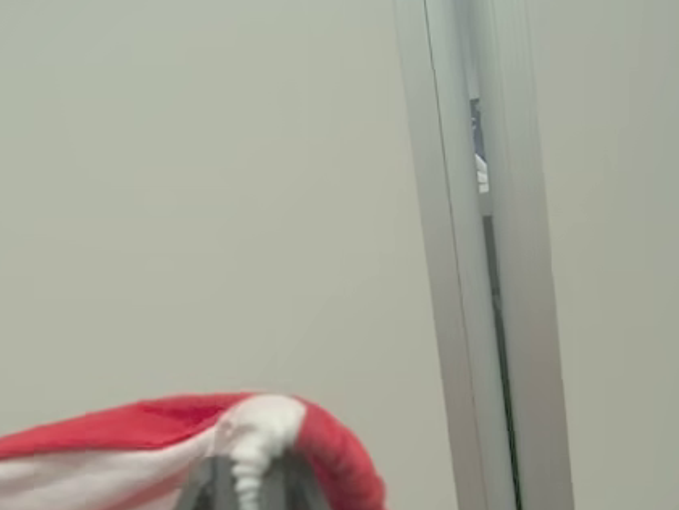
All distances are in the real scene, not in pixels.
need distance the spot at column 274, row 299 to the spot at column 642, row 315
23.6 centimeters.
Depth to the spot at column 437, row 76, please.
53.3 centimeters.
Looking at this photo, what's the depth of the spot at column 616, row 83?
49.9 centimeters.
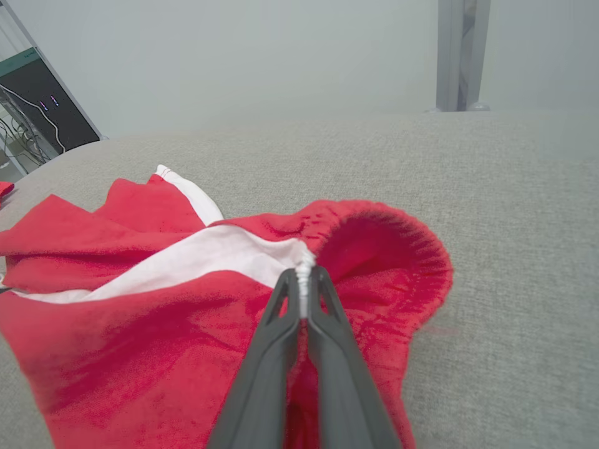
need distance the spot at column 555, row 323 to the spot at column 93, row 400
19.1 centimeters.
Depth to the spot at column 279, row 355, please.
6.8 centimeters.
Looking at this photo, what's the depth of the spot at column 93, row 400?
12.1 centimeters.
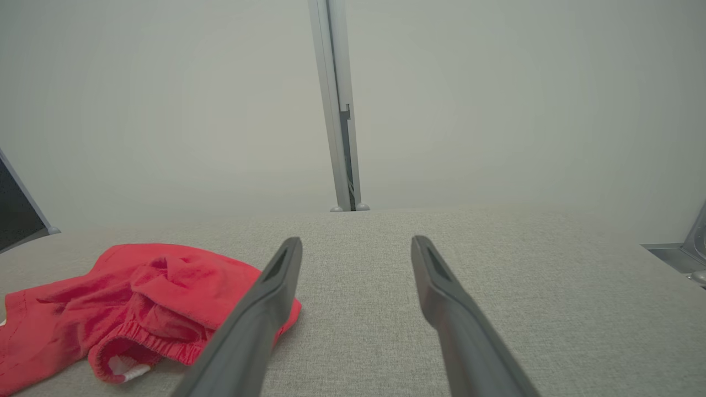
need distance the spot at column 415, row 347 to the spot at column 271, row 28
66.8 centimeters.
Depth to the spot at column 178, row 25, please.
58.4 centimeters.
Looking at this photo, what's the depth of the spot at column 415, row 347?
21.7 centimeters.
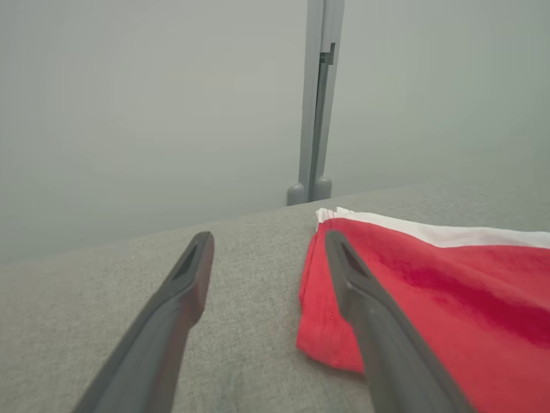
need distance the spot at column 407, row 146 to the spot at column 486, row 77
23.7 centimeters.
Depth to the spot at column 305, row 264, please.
22.2 centimeters.
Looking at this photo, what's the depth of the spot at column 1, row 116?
38.7 centimeters.
